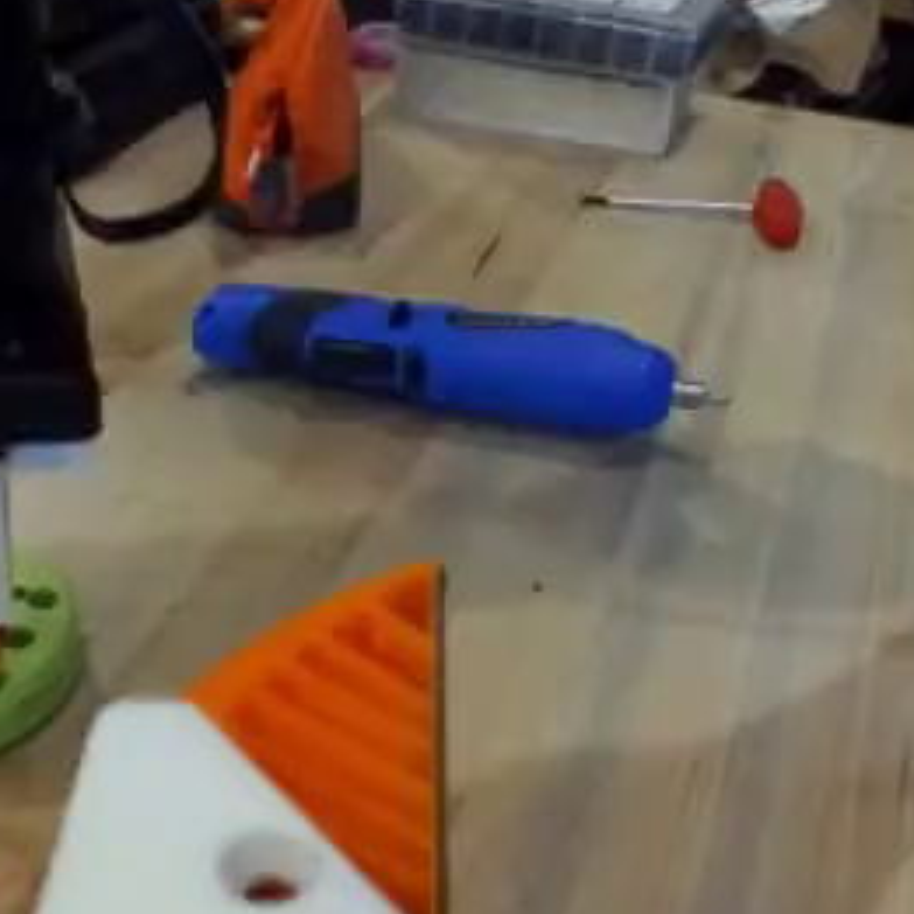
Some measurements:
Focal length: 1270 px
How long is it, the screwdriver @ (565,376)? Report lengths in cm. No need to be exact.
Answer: about 24cm
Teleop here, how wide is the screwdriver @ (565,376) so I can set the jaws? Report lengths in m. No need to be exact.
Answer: about 0.04m
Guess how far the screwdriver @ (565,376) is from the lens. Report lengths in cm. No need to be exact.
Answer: about 51cm
